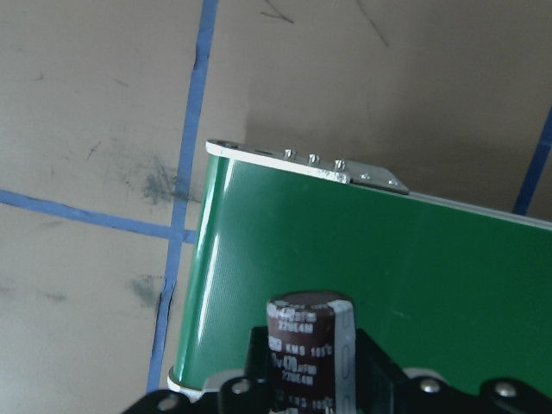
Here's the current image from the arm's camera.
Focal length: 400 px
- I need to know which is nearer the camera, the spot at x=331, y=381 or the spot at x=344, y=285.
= spot at x=331, y=381
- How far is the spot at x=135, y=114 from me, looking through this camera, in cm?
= 28.7
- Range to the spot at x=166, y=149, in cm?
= 29.2
